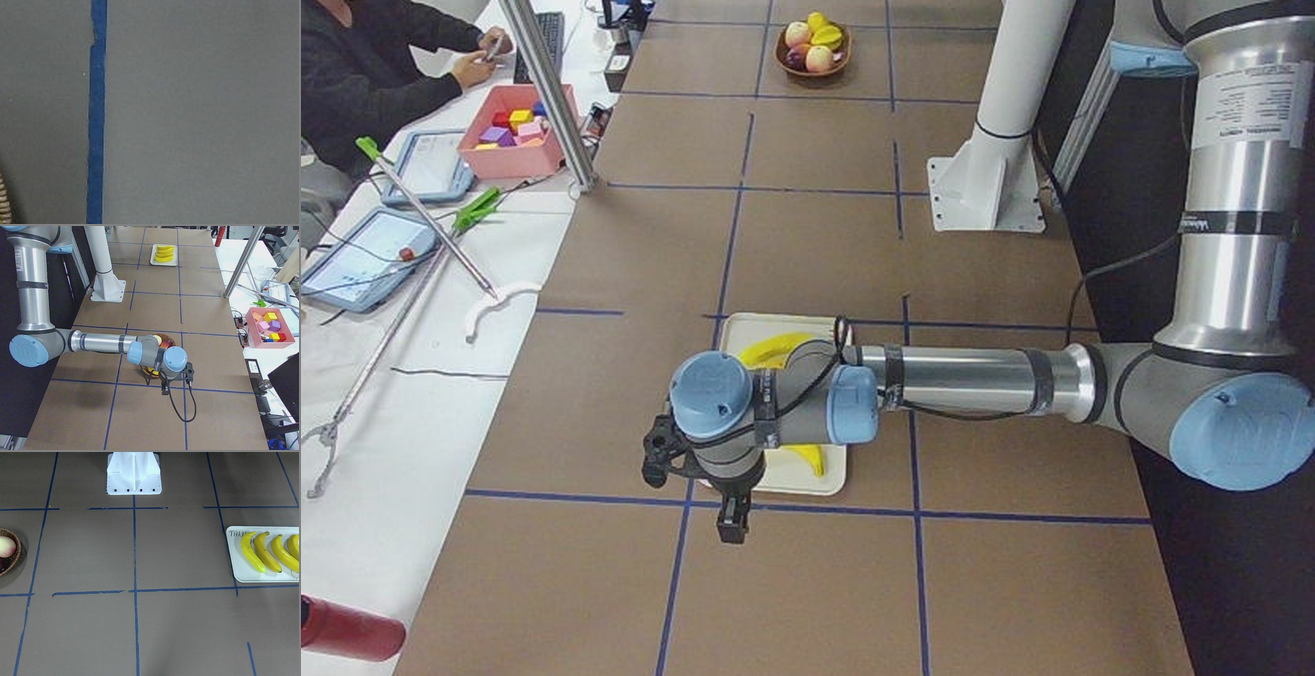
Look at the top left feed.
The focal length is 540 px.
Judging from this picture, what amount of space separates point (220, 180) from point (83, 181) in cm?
8.6

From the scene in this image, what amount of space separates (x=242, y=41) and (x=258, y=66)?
0.060 feet

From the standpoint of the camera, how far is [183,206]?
0.346 metres

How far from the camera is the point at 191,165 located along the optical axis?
1.123 ft

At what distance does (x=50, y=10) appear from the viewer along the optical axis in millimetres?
332

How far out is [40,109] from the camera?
0.340 metres

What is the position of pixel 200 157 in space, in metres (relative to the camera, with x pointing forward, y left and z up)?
(0.341, -0.031, -0.028)

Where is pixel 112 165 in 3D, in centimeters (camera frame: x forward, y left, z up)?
(34.3, 2.4, -3.4)

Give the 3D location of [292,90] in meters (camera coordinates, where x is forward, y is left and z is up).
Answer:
(0.334, -0.085, 0.013)

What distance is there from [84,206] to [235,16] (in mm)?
152

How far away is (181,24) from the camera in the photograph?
331mm

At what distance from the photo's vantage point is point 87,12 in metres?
0.332

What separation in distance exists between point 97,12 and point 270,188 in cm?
15.3

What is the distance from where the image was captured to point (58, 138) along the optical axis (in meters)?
0.342

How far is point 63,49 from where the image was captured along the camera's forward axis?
33.5cm

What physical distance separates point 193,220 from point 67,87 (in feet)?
0.379

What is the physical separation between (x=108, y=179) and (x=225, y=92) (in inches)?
3.59

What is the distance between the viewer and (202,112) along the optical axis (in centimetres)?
33.8
